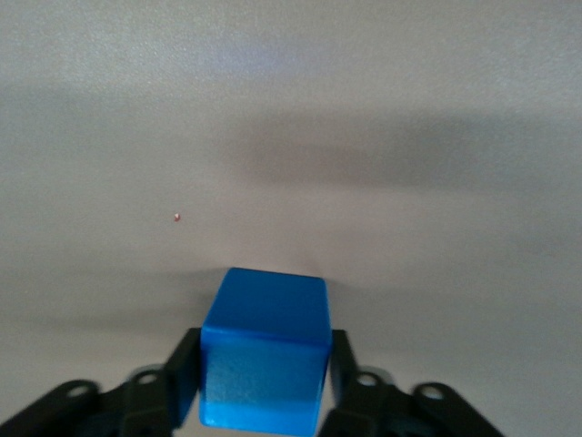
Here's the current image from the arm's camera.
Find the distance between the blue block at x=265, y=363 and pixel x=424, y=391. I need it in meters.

approx 0.057 m

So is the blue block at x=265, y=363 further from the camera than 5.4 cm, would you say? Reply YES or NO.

YES

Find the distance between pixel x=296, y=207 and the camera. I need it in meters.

0.166 m from the camera.

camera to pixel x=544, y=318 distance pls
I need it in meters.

Depth: 0.182 m.

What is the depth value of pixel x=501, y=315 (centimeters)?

I'd estimate 18.3 cm.

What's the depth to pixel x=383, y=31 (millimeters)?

Maybe 140 mm.

